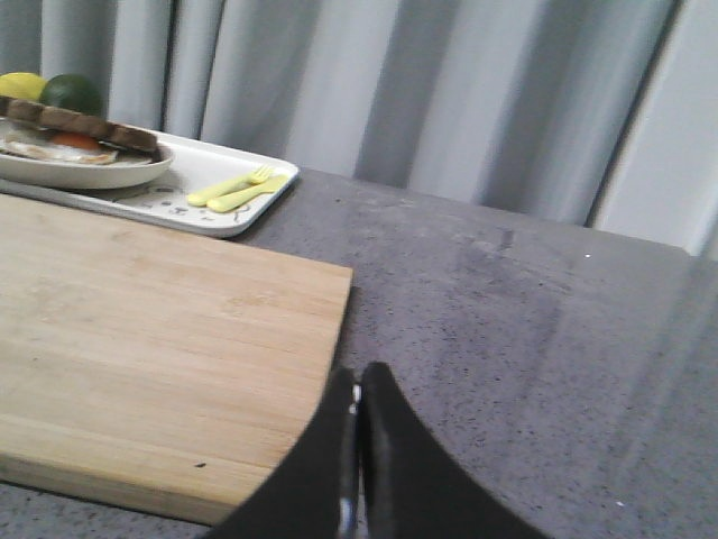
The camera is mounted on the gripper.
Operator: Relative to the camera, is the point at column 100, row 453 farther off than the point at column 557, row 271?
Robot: no
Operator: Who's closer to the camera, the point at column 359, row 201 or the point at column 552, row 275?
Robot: That would be the point at column 552, row 275.
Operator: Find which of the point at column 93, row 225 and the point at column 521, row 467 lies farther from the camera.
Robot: It's the point at column 93, row 225.
